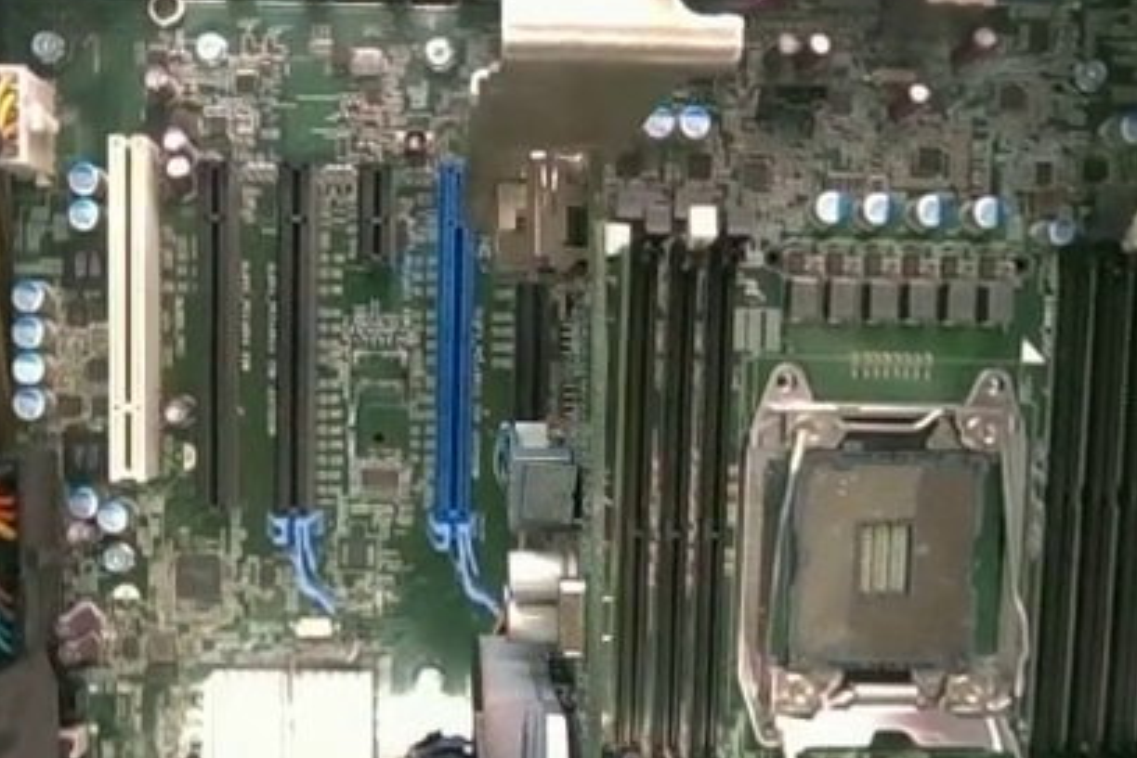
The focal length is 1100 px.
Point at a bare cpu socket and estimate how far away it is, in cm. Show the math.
Pixel: (884, 553)
Edge pixels: (891, 455), (891, 670)
Apparent size = 670 − 455 = 215 px
True size ≈ 5.8 cm
Depth = focal length × true size ÷ apparent size = 1100 × 5.8 ÷ 215 = 29.7 cm
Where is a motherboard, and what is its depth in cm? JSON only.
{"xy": [333, 572], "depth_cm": 29.1}
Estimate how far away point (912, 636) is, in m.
0.293
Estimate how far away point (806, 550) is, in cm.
29.2
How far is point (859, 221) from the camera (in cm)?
28.3
